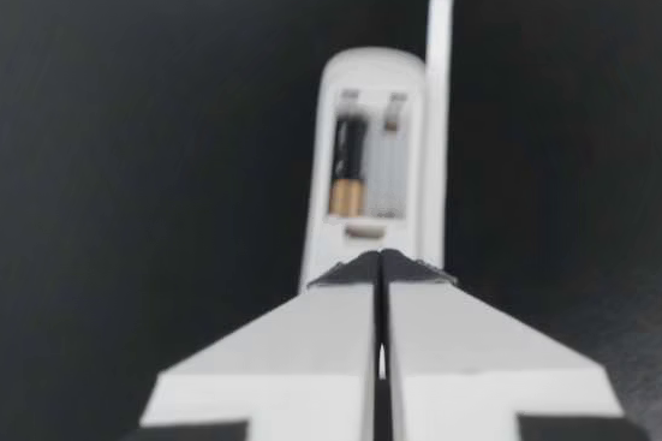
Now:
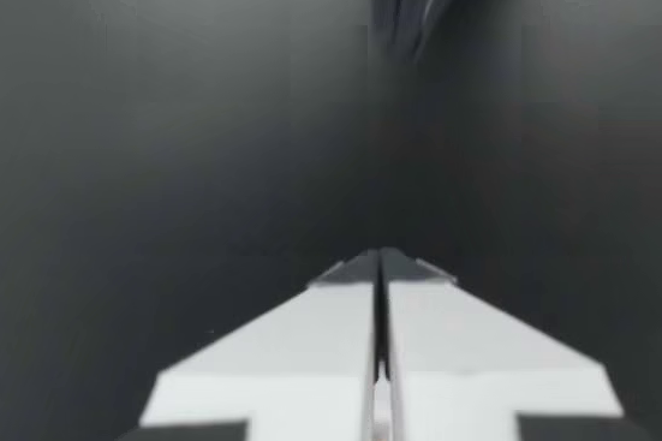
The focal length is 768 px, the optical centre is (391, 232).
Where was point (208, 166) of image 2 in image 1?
out of view
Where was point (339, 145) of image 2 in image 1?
out of view
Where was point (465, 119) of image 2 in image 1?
out of view
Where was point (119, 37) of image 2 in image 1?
out of view
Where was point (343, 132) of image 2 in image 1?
out of view
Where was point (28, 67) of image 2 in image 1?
out of view
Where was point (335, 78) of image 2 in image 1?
out of view
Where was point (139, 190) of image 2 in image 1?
out of view
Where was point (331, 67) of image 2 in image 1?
out of view
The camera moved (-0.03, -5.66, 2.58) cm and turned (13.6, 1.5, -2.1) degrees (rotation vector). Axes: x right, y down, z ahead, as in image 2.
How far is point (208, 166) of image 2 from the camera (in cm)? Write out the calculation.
In image 1: out of view, so can't triangulate
Depth by eye ~ 28.7 cm
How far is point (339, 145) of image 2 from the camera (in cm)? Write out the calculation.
In image 1: out of view, so can't triangulate
Depth by eye ~ 28.7 cm
